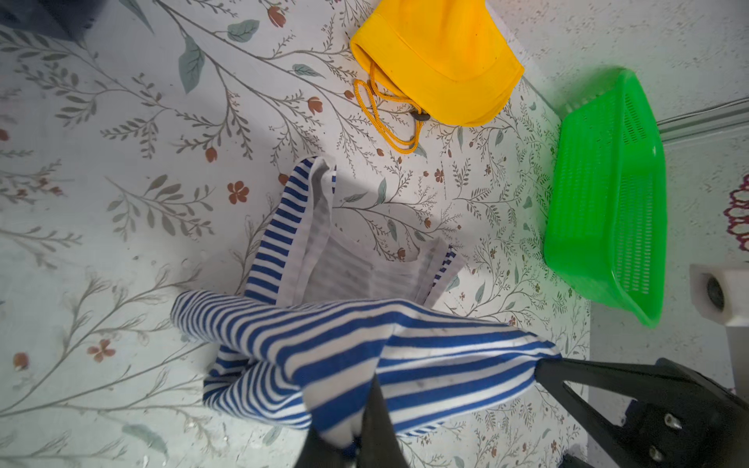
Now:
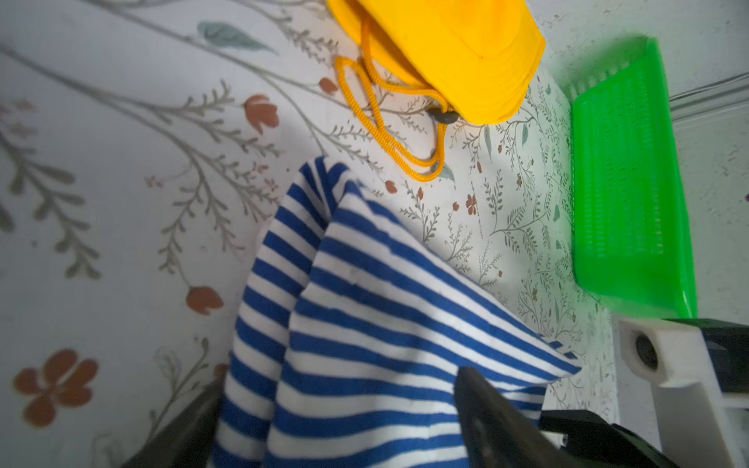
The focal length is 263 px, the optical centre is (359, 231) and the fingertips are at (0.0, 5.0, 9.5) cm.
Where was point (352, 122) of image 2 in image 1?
[360, 114]
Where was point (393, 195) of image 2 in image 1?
[381, 157]
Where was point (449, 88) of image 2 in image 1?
[422, 100]
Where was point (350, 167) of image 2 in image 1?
[357, 138]
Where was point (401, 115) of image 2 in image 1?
[391, 113]
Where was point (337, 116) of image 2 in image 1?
[352, 110]
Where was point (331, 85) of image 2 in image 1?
[350, 94]
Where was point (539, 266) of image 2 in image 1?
[500, 235]
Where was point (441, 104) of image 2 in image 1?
[417, 109]
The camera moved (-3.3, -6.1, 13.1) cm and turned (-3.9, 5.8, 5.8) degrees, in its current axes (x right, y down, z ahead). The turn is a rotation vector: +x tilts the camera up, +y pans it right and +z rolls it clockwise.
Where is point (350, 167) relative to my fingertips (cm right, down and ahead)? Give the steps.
Same point in image 1: (357, 138)
Lens distortion: small, but non-square pixels can throw off triangulation
Depth ≈ 12.8 cm
Right of the camera ≈ -0.4 cm
Down from the camera ≈ -2.9 cm
Offset = (right, down, depth) − fingertips = (-0.4, -2.9, 12.8) − (0.0, 5.0, 9.5) = (-0.4, -7.9, 3.3) cm
Between the fingers? no
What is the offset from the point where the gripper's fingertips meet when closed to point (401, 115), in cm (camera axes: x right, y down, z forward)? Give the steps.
Same point in image 1: (391, 113)
Lens distortion: small
Corrected for the turn = (391, 113) rotated by (3.9, -5.8, -5.8) degrees = (352, 90)
Parallax in x = 352 − 401 = -49 px
Pixels from centre = 352 − 359 = -7 px
Depth = (focal length × move right − pixels from centre × move ahead) ÷ parallax = (263 × (-3.3) − (-7) × 13.1) ÷ (-49) = (-867.9 − (-91.7)) ÷ (-49) = -776.2 ÷ (-49) = 15.8 cm
Right of the camera ≈ 2.6 cm
Down from the camera ≈ -6.6 cm
Offset = (right, down, depth) − fingertips = (2.6, -6.6, 15.8) − (0.0, 5.0, 9.5) = (2.6, -11.6, 6.3) cm
Between the fingers? no
